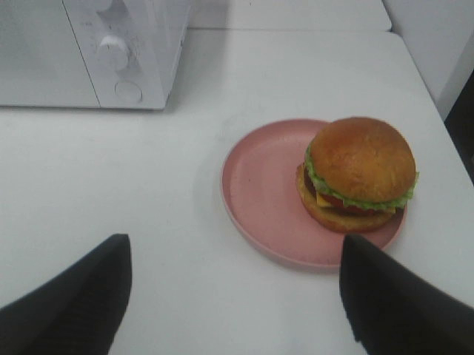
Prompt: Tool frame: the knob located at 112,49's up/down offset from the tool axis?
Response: up by 41 mm

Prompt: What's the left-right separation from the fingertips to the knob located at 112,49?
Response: left by 139 mm

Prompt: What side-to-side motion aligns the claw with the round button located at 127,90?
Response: left by 141 mm

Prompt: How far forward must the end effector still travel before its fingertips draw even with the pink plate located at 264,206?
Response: 286 mm

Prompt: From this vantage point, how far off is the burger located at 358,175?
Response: 355 mm

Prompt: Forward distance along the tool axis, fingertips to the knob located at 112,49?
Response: 360 mm

